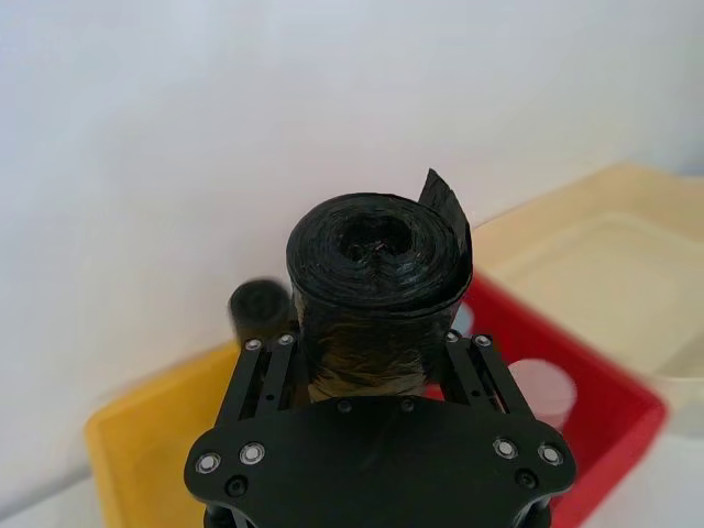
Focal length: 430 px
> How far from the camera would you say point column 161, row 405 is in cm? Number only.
34.6
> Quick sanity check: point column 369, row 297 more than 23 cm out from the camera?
Nope.
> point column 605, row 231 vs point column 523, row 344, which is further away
point column 605, row 231
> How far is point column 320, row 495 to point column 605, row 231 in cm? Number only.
67.1
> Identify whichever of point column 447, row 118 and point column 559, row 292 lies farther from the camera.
point column 559, row 292
